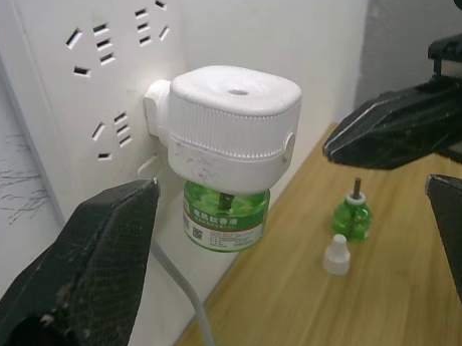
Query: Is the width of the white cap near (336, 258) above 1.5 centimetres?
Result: yes
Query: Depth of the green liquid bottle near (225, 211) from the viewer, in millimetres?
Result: 186 millimetres
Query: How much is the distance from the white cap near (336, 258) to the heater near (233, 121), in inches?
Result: 11.3 inches
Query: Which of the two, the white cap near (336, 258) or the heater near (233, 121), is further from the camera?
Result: the white cap
